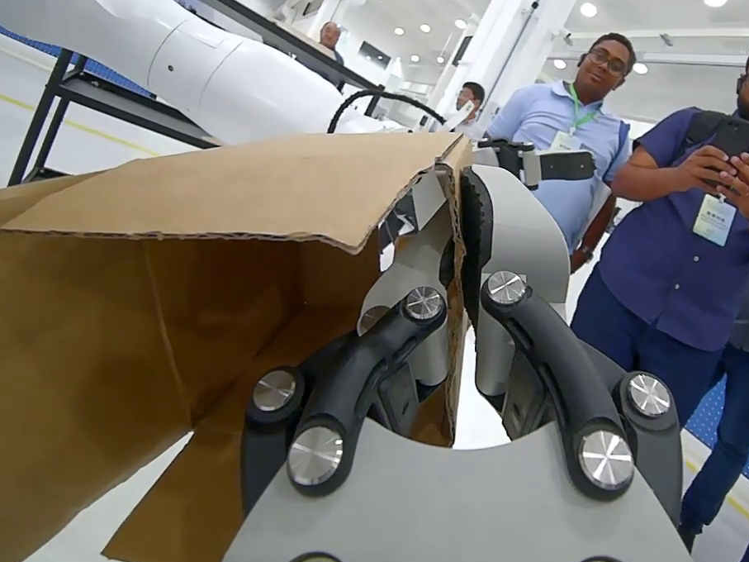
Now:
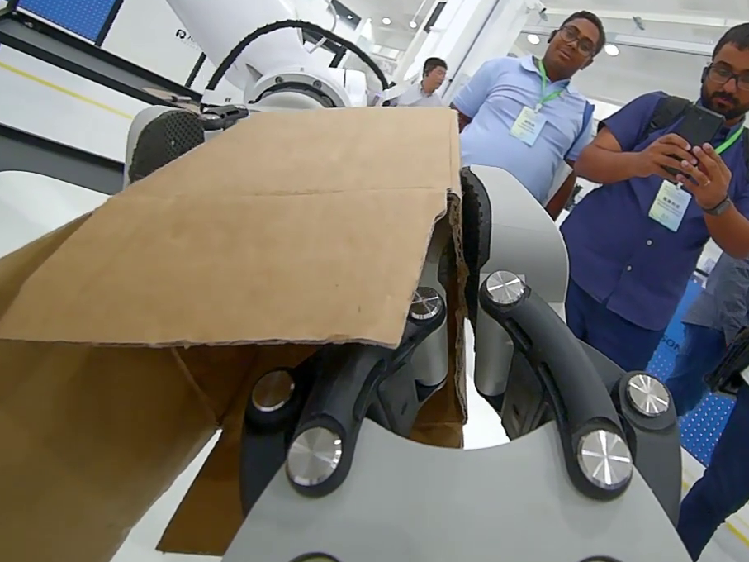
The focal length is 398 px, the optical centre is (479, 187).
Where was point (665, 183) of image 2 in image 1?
[707, 197]
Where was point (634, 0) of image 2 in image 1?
[660, 18]
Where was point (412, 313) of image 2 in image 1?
on the gripper
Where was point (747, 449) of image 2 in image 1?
out of view
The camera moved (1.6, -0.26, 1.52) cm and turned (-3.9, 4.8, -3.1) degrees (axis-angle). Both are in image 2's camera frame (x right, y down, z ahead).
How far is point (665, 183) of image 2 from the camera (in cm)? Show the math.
Match in image 1: (707, 197)
Lens distortion: too large to triangulate
Depth: about 108.2 cm
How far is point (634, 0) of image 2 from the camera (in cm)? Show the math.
Match in image 1: (660, 18)
Lens distortion: too large to triangulate
Depth: about 435.2 cm
